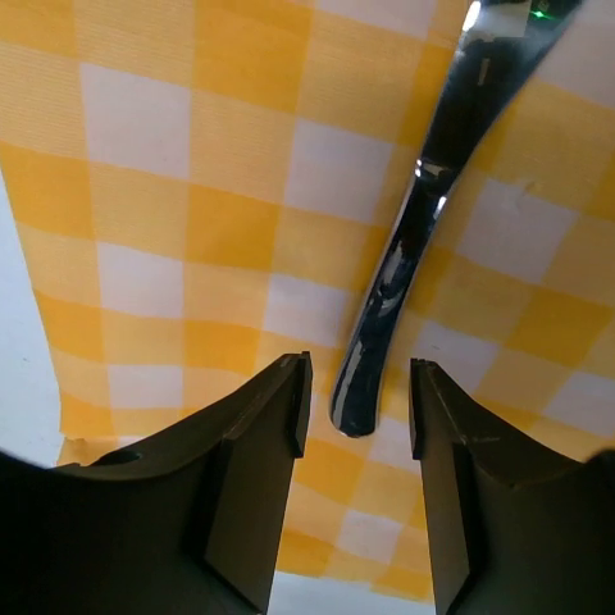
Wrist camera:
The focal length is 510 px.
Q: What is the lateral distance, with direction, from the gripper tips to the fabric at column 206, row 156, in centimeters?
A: left by 3.9
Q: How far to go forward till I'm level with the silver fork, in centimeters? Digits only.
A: 3.4
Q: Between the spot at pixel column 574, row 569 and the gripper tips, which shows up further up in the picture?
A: the gripper tips
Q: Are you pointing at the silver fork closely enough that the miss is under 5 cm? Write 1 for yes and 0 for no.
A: 0
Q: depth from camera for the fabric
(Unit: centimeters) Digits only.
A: 13.3
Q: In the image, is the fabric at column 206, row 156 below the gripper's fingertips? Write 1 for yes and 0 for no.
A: 0
